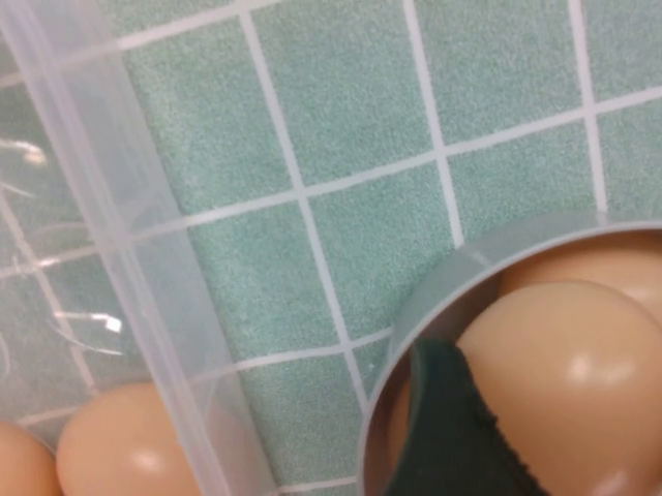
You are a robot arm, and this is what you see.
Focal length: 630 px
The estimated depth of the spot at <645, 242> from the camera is 5.5in.
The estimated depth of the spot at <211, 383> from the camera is 6.3in.
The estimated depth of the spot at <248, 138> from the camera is 6.6in.
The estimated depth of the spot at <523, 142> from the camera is 6.5in.
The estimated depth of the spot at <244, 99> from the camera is 6.4in.
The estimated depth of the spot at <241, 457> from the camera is 6.6in.
